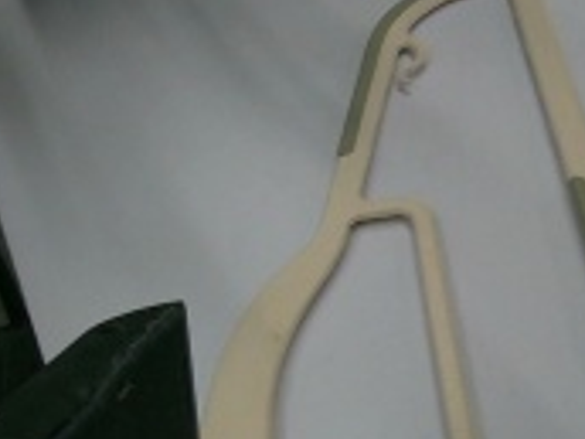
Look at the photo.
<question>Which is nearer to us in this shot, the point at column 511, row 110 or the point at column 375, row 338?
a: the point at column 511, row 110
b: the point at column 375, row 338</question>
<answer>b: the point at column 375, row 338</answer>
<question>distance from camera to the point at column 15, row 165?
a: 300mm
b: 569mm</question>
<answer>a: 300mm</answer>
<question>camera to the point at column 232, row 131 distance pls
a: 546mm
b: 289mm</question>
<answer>b: 289mm</answer>
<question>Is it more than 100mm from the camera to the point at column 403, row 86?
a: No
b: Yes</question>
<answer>b: Yes</answer>
